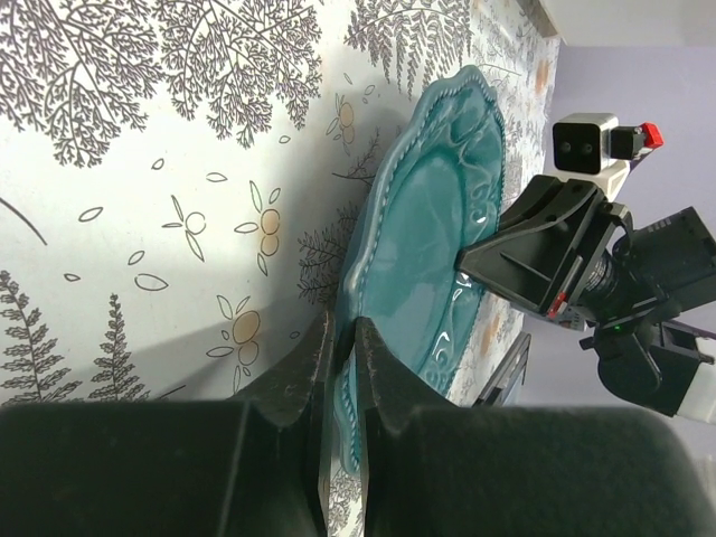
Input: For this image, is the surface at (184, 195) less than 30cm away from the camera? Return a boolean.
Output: True
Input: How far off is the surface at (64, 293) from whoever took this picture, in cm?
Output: Somewhere near 9.6cm.
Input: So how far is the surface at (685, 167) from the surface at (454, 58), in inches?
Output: Estimated: 18.8in.
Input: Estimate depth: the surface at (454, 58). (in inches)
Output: It's about 10.6in away.
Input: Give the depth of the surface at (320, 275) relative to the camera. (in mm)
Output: The surface at (320, 275) sits about 182mm away.
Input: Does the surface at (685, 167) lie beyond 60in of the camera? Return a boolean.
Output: False
